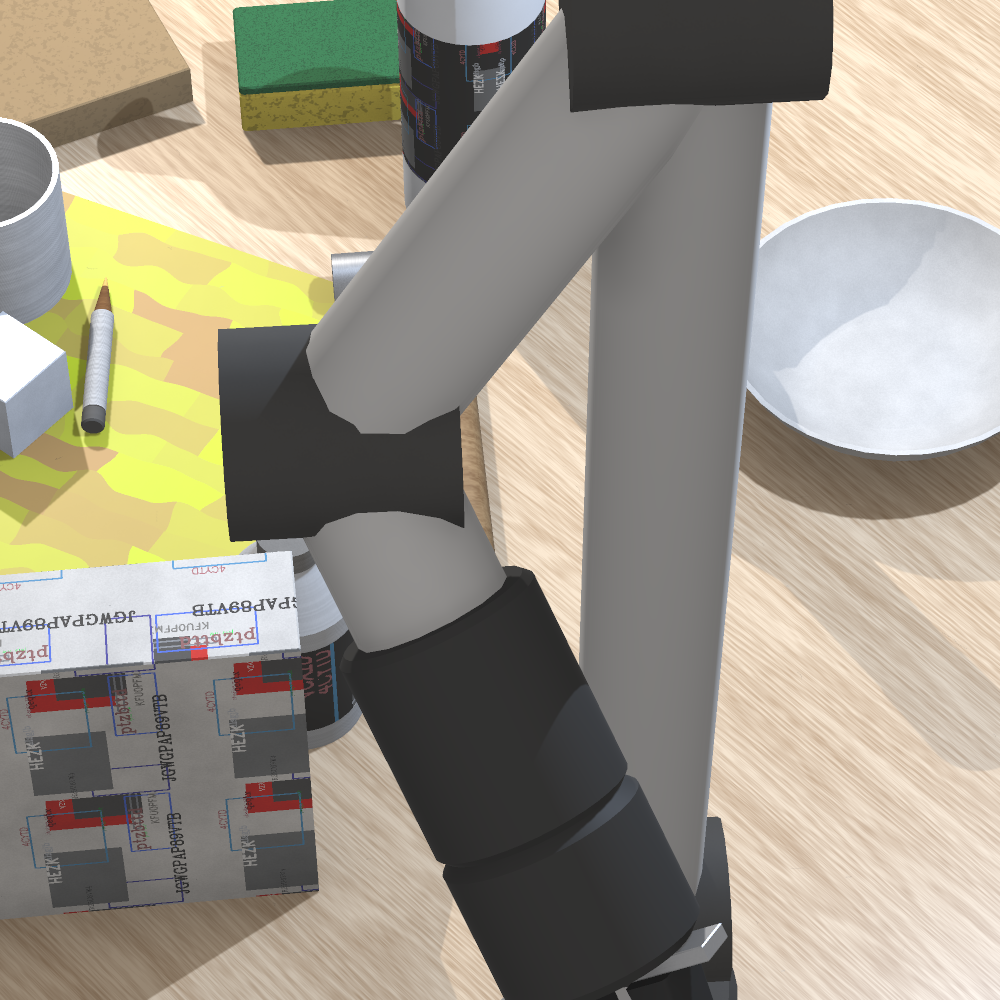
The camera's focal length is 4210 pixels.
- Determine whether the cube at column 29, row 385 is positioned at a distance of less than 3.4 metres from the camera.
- yes
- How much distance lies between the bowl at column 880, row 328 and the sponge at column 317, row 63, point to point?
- approx. 0.34 metres
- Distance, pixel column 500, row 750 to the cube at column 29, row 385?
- approx. 0.77 metres
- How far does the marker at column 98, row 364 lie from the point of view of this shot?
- approx. 2.16 metres
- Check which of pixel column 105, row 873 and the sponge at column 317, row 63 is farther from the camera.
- the sponge at column 317, row 63
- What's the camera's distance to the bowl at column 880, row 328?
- approx. 2.19 metres
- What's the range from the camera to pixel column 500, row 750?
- approx. 1.40 metres
